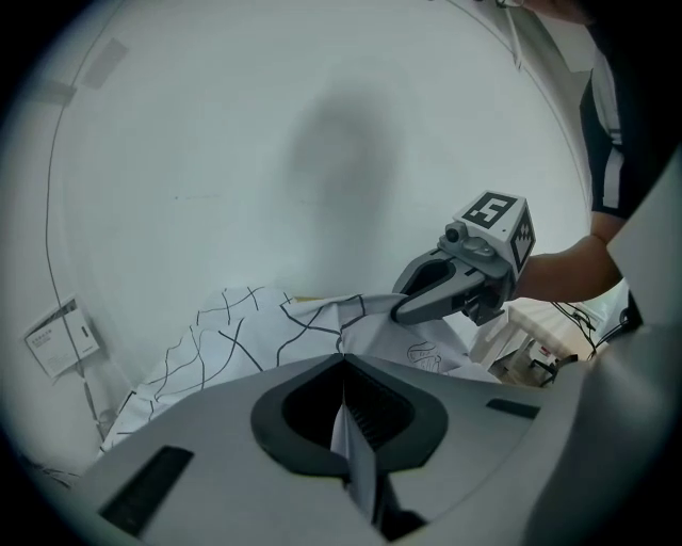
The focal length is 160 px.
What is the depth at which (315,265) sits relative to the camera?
0.405 m

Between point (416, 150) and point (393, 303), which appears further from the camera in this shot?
point (416, 150)

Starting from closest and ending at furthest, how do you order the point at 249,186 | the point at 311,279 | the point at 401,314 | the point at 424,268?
1. the point at 401,314
2. the point at 424,268
3. the point at 249,186
4. the point at 311,279

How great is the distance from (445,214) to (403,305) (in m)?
0.422

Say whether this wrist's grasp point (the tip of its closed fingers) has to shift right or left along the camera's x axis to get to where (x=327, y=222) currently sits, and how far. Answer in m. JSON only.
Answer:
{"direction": "left", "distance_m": 0.044}

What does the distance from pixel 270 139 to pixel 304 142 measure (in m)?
0.079

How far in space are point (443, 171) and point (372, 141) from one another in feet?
0.750

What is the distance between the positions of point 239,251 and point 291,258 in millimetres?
133

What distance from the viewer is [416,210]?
405 mm

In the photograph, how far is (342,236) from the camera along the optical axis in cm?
39.3

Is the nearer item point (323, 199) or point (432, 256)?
point (432, 256)

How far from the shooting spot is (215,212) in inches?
12.28

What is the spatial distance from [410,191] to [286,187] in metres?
0.315

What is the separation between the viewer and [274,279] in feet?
1.295

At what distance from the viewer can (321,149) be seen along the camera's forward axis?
1.024 ft

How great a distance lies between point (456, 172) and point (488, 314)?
1.463 feet

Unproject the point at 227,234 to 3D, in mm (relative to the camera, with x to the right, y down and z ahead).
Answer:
(-279, -94, 335)

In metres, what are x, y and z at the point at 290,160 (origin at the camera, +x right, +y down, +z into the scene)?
(-0.118, -0.253, 0.309)

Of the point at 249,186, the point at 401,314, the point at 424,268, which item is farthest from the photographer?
the point at 249,186

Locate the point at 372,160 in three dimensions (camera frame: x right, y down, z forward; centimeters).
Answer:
(7.1, -27.3, 34.0)

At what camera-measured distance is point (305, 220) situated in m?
0.362

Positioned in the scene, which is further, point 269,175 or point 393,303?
point 269,175

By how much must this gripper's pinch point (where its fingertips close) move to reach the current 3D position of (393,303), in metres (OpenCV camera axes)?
(0.047, -0.021, 0.056)

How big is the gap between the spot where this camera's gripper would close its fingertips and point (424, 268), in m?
0.142

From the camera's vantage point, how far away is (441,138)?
33.7cm

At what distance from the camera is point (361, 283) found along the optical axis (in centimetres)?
44.9
